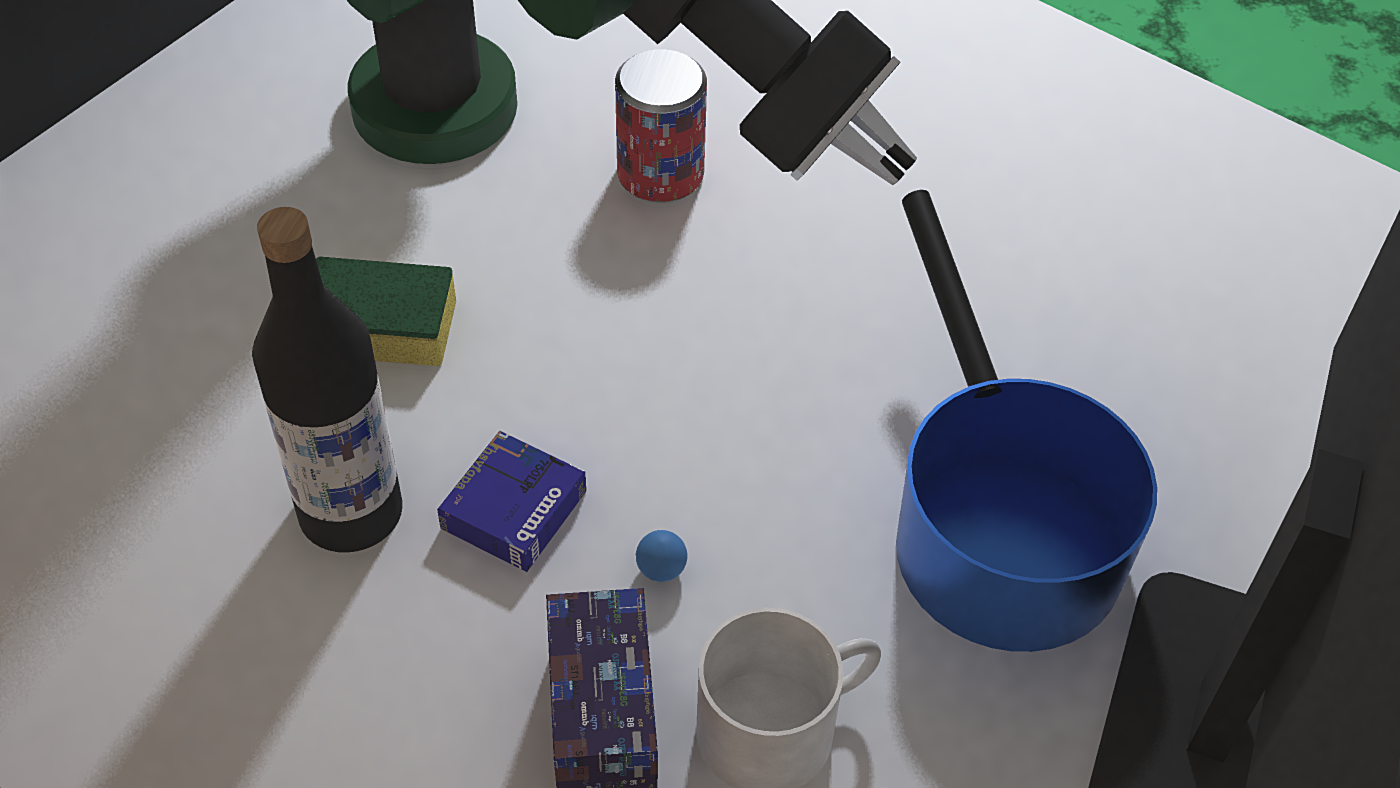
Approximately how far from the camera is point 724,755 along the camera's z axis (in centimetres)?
114.3

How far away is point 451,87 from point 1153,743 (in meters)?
0.77

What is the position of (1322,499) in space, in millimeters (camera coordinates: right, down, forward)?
(343, 58, 980)

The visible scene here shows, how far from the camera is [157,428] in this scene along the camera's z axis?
1339 mm

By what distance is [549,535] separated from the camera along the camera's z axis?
4.195 feet

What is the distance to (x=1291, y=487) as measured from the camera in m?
1.33

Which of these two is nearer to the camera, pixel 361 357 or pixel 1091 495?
pixel 361 357

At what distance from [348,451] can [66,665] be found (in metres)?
0.25

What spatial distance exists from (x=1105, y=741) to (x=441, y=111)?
750mm

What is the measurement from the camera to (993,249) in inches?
57.85

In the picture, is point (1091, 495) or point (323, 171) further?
point (323, 171)

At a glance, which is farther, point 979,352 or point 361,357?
point 979,352

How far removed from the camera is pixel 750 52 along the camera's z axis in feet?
3.44

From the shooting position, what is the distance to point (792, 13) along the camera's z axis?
1.65 metres

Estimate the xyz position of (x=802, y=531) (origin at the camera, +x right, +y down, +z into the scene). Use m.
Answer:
(0.075, 0.100, 1.295)

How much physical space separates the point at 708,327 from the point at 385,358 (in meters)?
0.25

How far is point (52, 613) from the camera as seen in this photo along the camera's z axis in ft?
4.07

